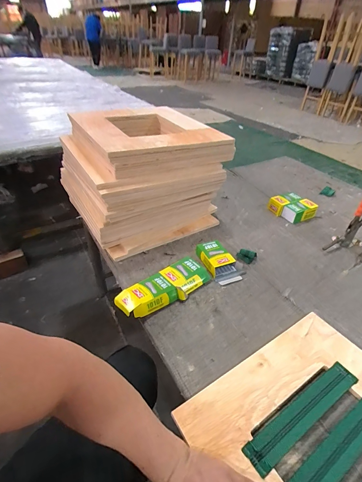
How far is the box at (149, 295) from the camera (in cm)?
68.9
